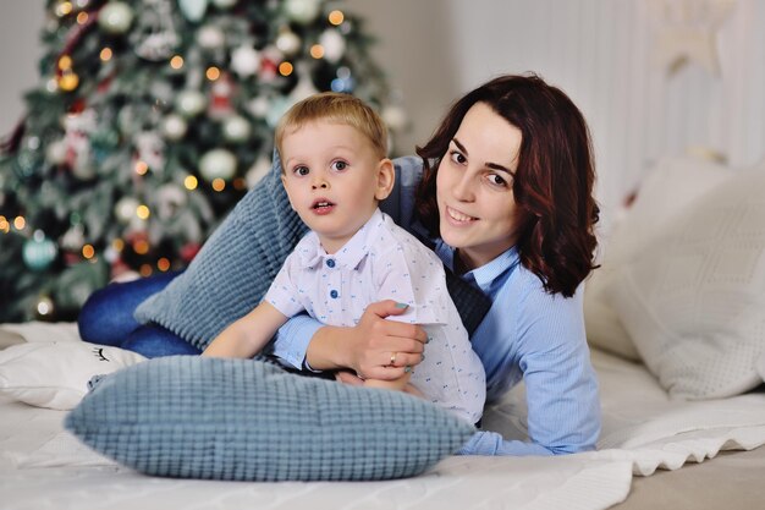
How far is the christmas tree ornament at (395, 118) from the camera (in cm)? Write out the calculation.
Edges: (382, 118), (407, 118)
True span ≈ 10.0 cm
Apparent span = 407 − 382 = 25 px
Focal length ≈ 1020 px
Distance = focal length × true span / apparent span = 1020 × 10.0 / 25 = 408.0 cm
